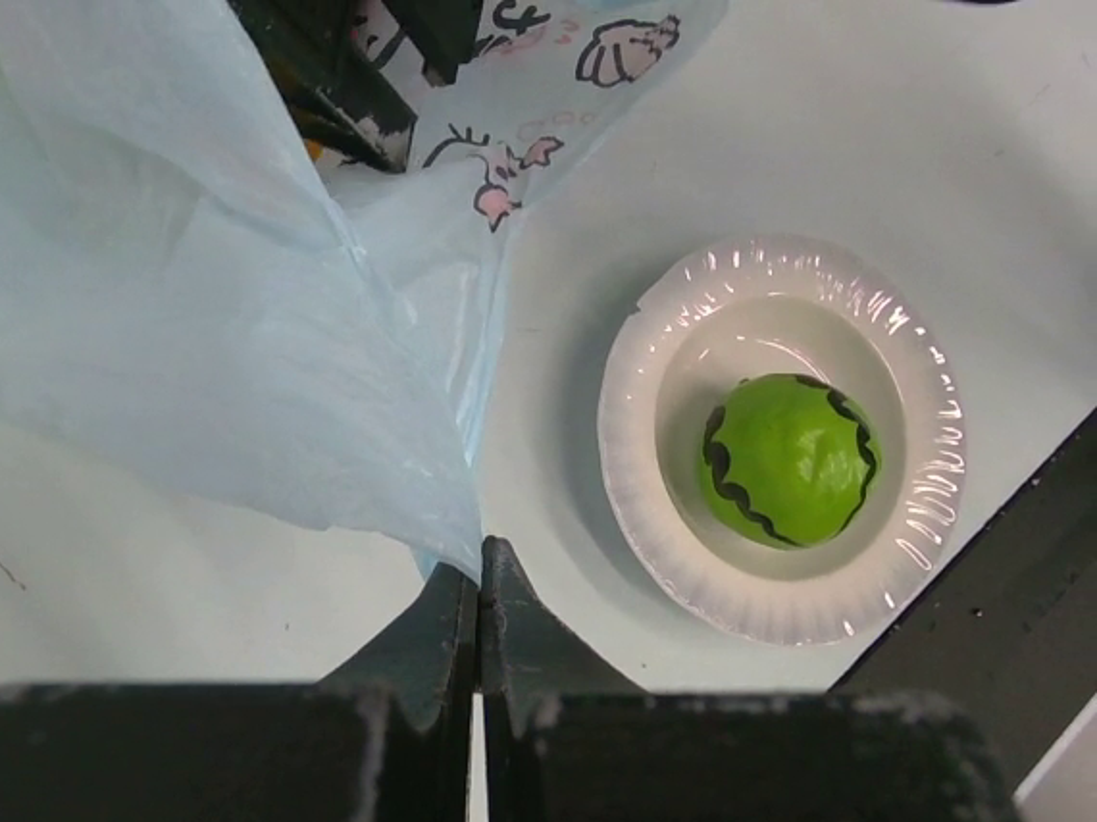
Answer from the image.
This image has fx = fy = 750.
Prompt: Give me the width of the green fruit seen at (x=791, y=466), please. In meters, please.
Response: Approximately 0.075 m

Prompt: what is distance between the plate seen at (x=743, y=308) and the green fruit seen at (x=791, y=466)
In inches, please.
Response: Approximately 4.2 in

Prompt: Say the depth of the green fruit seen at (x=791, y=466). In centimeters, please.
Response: Approximately 32.1 cm

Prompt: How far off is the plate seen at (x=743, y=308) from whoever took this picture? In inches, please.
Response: Approximately 15.4 in

